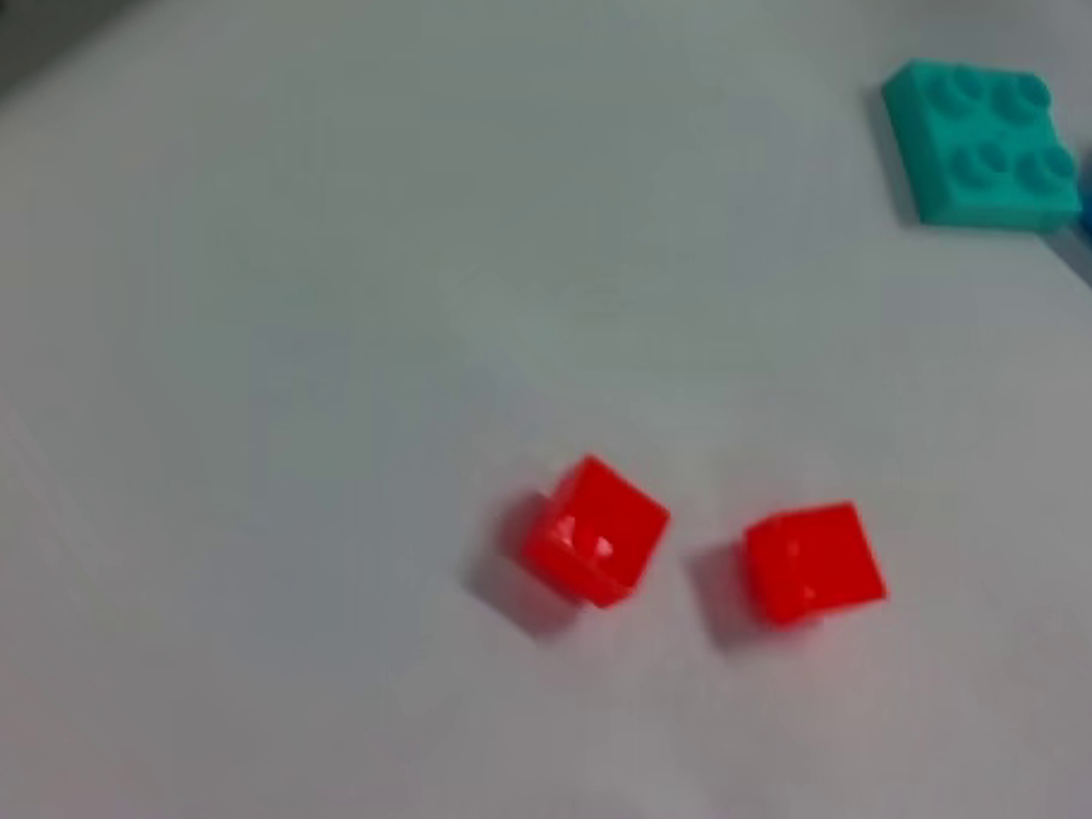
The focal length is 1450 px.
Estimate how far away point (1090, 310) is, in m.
0.285
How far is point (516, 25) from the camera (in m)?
0.265
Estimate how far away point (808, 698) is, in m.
0.228
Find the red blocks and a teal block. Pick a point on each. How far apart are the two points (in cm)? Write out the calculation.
Red blocks: at (597, 532), depth ≈ 21.3 cm
Teal block: at (983, 147), depth ≈ 27.7 cm
Gap in the image plane ≈ 10.2 cm
Depth gap = 27.7 - 21.3 = 6.4 cm
Straight-line distance = √(gap in the image plane² + depth gap²) = √(10.2² + 6.4²) = 12.0 cm
